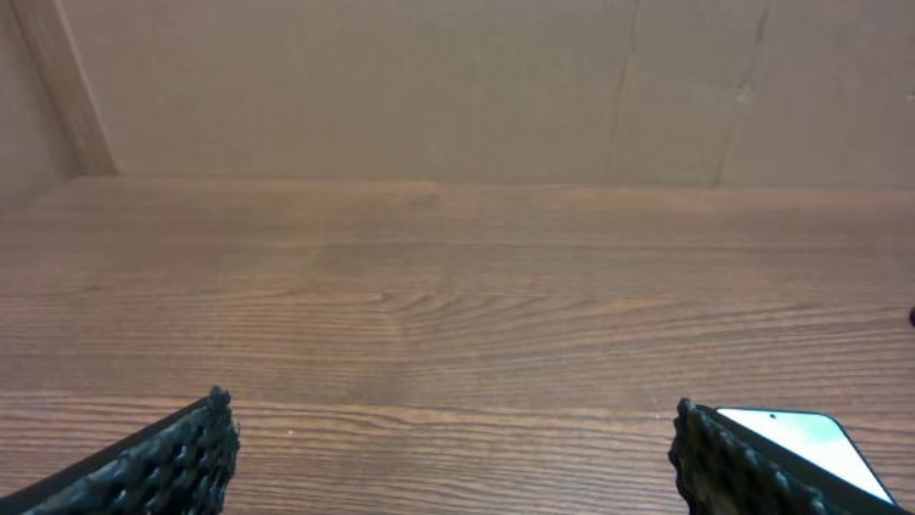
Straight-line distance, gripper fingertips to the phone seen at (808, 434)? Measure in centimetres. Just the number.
28.4

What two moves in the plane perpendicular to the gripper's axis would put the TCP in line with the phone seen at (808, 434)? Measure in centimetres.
right by 20.9; down by 14.3

